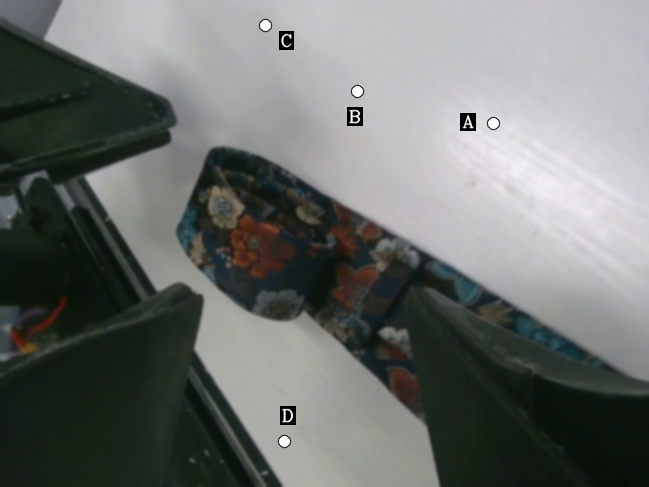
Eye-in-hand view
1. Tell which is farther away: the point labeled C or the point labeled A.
point labeled C
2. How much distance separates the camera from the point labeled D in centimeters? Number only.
25.4
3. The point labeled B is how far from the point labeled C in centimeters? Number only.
9.4
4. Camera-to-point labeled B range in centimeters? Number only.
25.3
